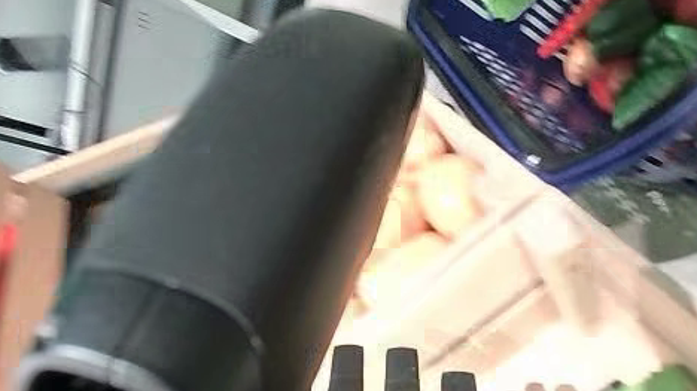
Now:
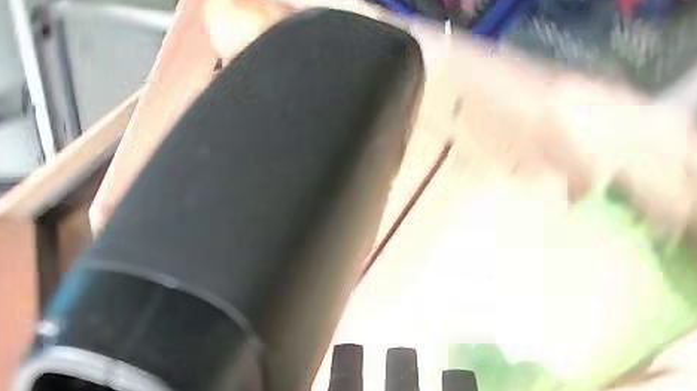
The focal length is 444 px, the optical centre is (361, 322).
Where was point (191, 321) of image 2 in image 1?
on the gripper
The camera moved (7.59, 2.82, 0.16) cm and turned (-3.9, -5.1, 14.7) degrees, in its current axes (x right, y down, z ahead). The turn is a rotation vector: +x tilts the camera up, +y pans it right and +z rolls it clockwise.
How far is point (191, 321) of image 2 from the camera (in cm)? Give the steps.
Same point in image 1: it moves with the camera, so can't triangulate
Estimated depth ≈ 4.8 cm
